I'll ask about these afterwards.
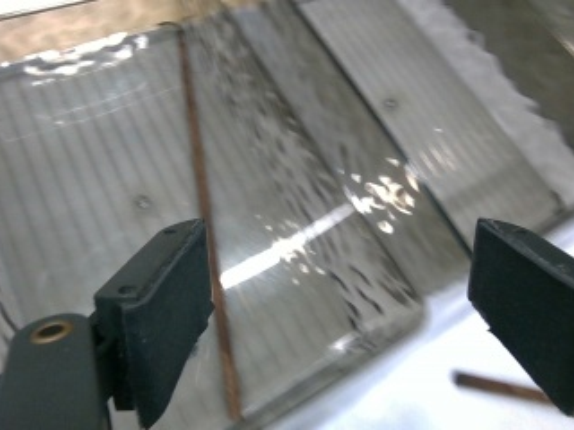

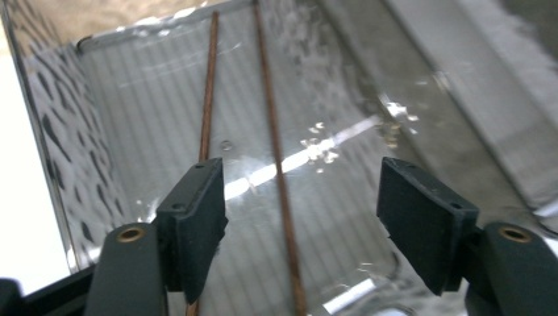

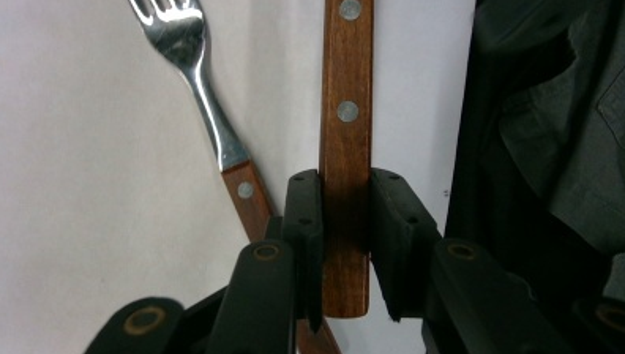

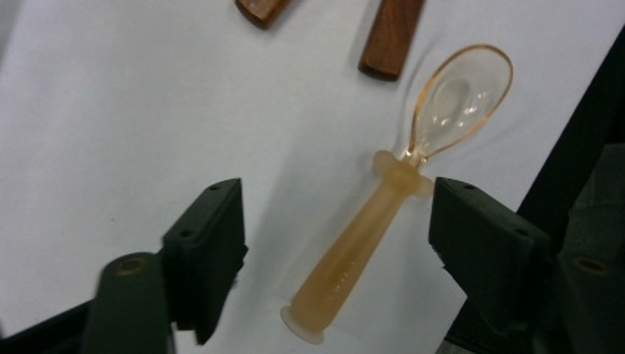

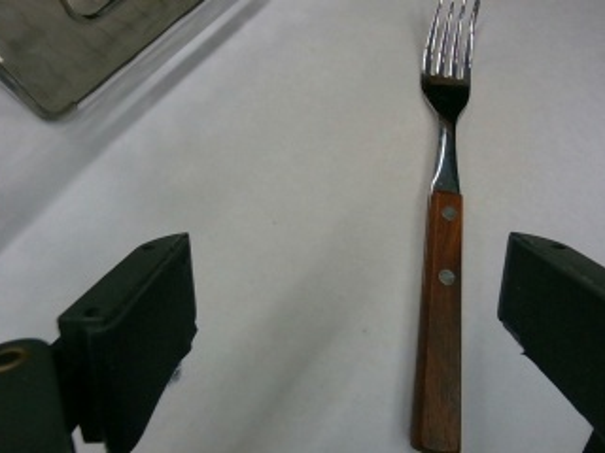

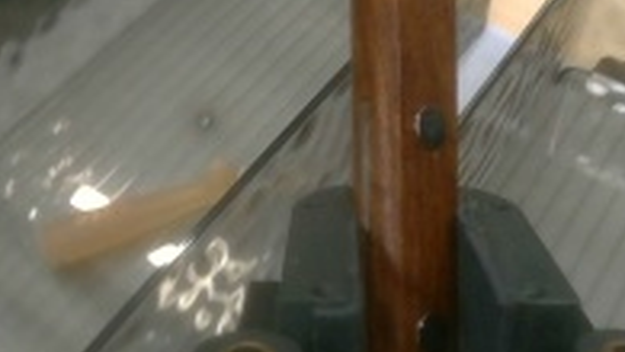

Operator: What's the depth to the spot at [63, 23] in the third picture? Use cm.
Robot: Close to 13.1 centimeters.
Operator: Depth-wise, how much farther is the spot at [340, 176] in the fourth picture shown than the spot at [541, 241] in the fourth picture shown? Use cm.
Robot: Roughly 6.9 centimeters farther from the camera.
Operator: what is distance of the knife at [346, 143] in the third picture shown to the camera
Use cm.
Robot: Approximately 8.7 centimeters.
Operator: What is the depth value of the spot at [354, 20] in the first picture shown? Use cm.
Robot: Depth: 31.7 centimeters.
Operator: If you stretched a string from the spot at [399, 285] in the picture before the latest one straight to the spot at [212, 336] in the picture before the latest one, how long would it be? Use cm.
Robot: 7.5 centimeters or so.
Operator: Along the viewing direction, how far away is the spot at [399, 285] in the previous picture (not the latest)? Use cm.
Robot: It's roughly 16.4 centimeters from the lens.
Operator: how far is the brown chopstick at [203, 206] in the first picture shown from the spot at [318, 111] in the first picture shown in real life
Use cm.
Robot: 10.6 centimeters or so.
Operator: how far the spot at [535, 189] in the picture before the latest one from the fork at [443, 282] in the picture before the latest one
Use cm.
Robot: The distance is about 6.8 centimeters.
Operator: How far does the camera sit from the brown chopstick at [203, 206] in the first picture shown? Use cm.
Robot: About 23.4 centimeters.
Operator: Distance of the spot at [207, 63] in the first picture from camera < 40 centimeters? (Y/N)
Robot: Y
